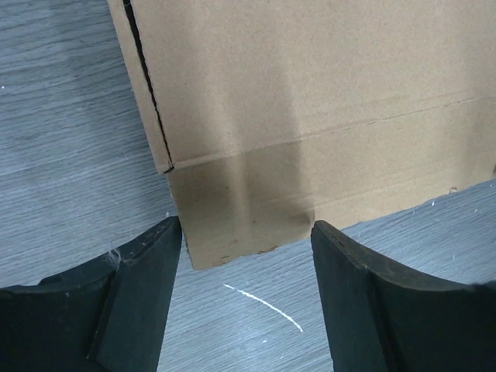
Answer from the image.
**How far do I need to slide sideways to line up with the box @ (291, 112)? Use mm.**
21 mm right.

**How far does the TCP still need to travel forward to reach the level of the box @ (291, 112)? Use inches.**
1.0 in.

